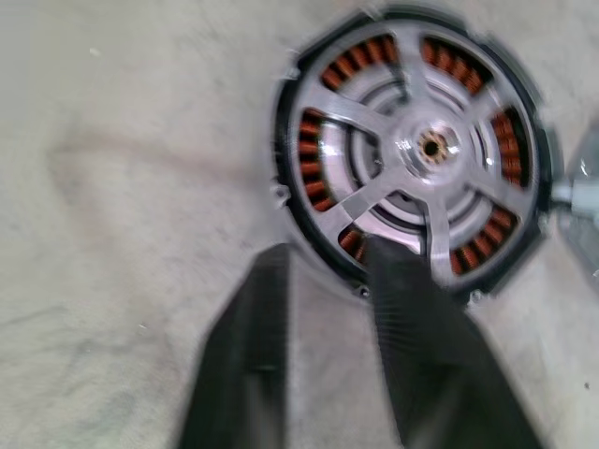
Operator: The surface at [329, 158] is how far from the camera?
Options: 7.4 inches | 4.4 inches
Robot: 4.4 inches
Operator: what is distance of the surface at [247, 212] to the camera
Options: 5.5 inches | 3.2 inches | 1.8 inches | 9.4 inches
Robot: 5.5 inches
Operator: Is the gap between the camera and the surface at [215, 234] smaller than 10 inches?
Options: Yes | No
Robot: Yes
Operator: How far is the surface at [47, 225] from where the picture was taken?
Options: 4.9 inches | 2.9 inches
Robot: 4.9 inches
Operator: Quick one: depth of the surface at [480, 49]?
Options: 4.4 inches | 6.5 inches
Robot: 4.4 inches
